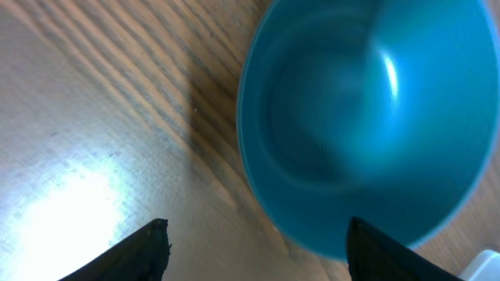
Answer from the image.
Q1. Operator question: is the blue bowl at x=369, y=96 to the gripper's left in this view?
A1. nope

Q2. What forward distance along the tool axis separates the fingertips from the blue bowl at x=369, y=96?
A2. about 127 mm

